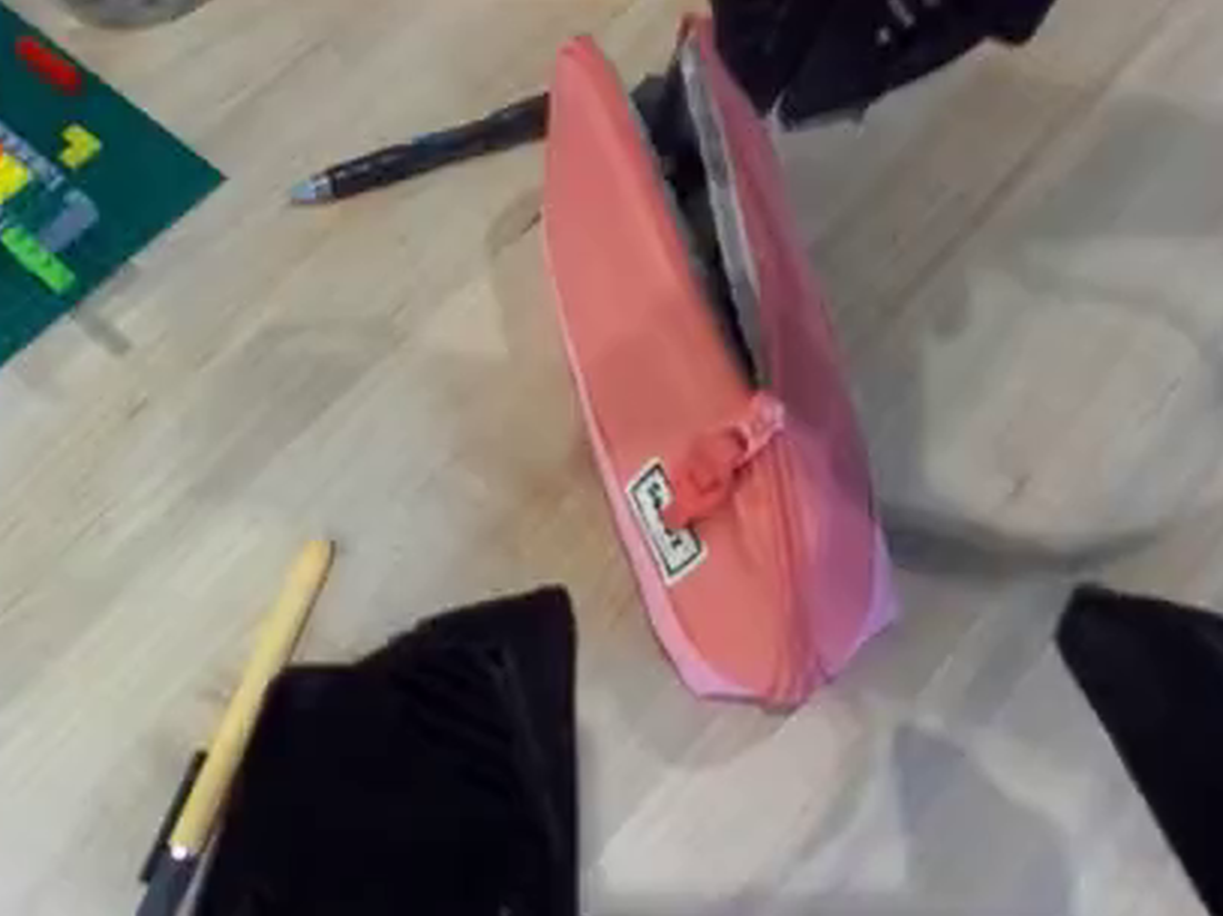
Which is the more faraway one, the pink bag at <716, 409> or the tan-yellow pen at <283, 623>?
The tan-yellow pen.

